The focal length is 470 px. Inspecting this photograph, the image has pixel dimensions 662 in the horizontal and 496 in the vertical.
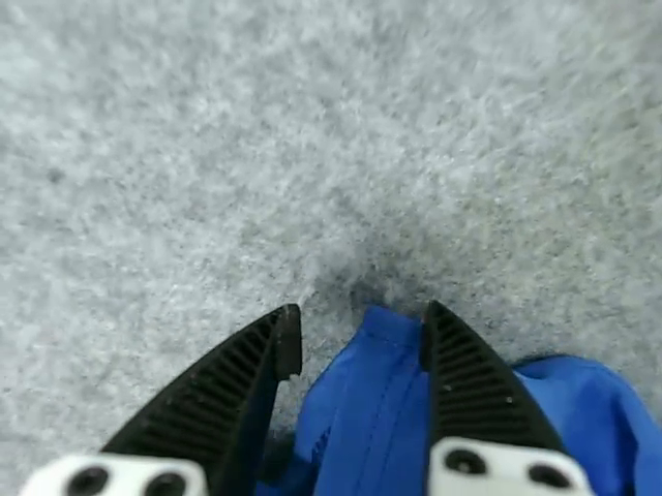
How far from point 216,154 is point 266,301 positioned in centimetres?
4.4

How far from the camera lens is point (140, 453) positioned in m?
0.079

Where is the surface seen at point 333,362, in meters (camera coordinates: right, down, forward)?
(0.004, 0.036, 0.139)

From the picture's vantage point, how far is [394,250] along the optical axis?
129mm

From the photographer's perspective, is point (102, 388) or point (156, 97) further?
point (102, 388)

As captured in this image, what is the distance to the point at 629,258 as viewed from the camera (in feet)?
0.430

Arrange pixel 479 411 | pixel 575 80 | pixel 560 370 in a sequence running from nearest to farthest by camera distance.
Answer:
pixel 479 411 < pixel 575 80 < pixel 560 370

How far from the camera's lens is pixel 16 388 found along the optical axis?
14.3 centimetres

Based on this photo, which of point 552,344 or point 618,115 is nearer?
point 618,115

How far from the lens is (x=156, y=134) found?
0.372 feet

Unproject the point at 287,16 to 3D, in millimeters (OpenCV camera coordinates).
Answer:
(-7, -49, 103)

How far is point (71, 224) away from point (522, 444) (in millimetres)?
113

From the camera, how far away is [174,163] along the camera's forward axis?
0.117 meters

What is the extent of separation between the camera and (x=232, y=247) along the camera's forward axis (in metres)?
0.127

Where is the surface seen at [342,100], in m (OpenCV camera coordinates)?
(0.006, -0.033, 0.111)

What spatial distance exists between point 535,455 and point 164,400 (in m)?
0.067

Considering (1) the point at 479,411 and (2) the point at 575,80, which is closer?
(1) the point at 479,411

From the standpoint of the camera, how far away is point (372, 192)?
12.1cm

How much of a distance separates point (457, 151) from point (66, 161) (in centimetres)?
9.6

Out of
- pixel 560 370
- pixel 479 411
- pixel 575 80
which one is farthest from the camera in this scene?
pixel 560 370

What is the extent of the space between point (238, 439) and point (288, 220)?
5.7 centimetres

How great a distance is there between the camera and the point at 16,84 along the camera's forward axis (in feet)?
0.350
